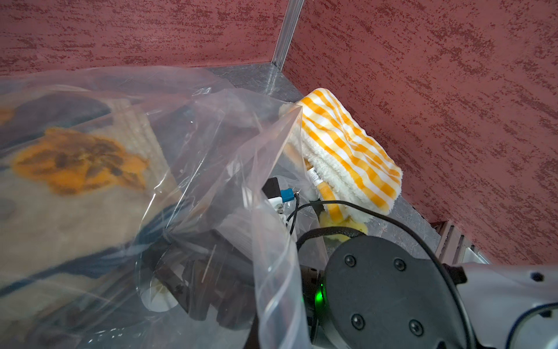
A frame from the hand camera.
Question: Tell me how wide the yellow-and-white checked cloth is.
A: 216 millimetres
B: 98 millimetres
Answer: A

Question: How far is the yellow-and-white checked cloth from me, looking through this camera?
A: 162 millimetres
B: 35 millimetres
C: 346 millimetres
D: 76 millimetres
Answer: C

